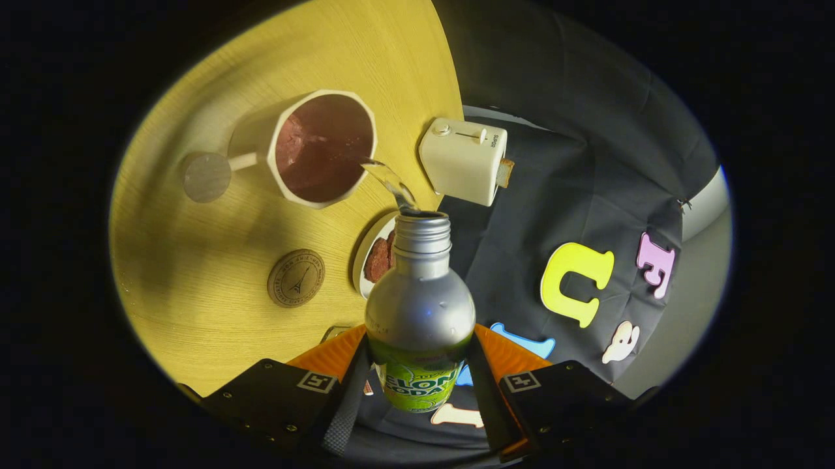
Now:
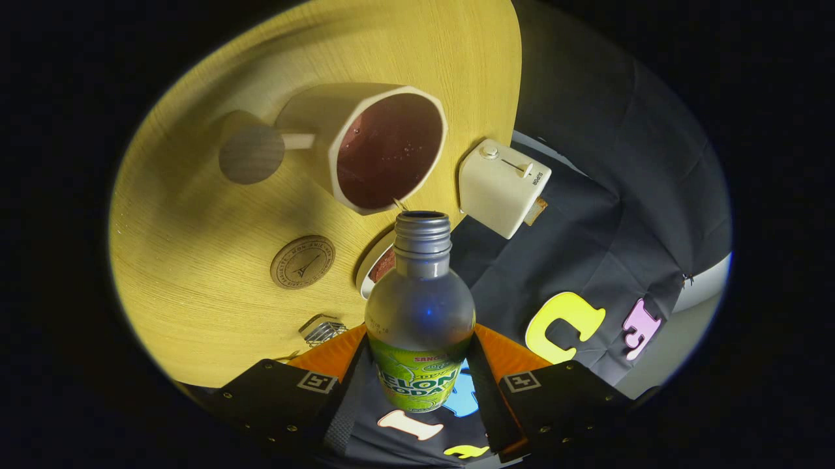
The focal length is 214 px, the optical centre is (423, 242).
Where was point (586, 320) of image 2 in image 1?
[597, 267]
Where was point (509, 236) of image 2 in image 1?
[489, 203]
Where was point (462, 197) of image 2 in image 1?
[432, 179]
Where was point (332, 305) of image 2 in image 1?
[341, 315]
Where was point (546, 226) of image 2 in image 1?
[525, 186]
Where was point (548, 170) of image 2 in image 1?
[503, 131]
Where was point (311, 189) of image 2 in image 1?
[278, 207]
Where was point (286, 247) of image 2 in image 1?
[275, 267]
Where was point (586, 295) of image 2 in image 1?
[588, 241]
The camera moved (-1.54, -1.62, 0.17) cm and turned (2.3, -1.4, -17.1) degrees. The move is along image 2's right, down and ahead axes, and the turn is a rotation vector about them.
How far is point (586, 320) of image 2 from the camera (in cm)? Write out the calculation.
Same point in image 1: (597, 267)
Lens distortion: too large to triangulate
Depth ~ 59.7 cm
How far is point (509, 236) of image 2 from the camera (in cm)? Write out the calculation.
Same point in image 1: (489, 203)
Lens distortion: small
Corrected for the turn = (489, 203) rotated by (-2.3, 1.4, 17.1) degrees = (502, 233)
Parallax in x = 502 - 509 = -7 px, too small to triangulate
Depth ~ 49.2 cm
